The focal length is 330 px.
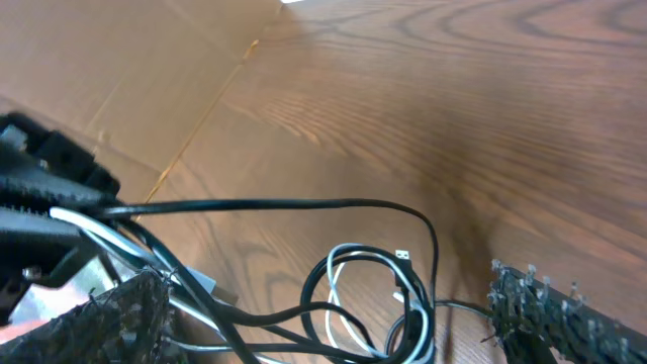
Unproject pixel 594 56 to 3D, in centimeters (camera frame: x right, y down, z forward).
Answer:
(27.9, -12.6, 33.0)

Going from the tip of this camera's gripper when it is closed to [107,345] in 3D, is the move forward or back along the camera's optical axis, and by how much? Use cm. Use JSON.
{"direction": "back", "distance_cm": 2.2}

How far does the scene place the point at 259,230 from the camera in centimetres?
54.6

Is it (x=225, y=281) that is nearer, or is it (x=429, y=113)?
(x=429, y=113)

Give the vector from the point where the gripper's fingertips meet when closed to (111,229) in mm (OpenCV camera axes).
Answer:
(-83, -15, 35)

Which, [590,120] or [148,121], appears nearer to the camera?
[590,120]

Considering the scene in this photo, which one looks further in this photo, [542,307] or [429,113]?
[429,113]

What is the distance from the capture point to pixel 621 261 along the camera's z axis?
24.9 centimetres

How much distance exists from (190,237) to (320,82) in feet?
1.355

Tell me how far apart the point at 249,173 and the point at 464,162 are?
1.351 ft

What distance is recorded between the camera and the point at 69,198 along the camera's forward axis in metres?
0.137

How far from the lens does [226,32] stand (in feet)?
2.942

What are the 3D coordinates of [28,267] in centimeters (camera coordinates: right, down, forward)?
(-14.3, 4.3, 15.9)

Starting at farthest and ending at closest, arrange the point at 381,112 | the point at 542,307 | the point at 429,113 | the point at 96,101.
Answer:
the point at 96,101, the point at 381,112, the point at 429,113, the point at 542,307

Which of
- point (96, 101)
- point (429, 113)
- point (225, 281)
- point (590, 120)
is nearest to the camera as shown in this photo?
point (590, 120)

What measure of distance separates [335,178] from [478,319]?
0.263 metres

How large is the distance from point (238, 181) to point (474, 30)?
482 millimetres

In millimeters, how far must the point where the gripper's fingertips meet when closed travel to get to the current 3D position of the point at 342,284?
317

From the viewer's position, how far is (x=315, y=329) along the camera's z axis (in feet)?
1.284

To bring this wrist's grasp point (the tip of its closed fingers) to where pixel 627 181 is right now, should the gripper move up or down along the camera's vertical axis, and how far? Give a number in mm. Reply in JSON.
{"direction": "up", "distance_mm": 34}

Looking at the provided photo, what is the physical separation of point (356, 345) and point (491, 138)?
0.271 m

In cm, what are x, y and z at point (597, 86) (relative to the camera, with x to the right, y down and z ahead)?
(27.0, -9.1, 31.5)

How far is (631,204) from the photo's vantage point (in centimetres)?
26.0

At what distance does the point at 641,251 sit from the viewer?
0.245m

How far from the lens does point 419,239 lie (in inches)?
14.23

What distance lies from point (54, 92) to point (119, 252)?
828mm

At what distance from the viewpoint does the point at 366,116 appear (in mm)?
506
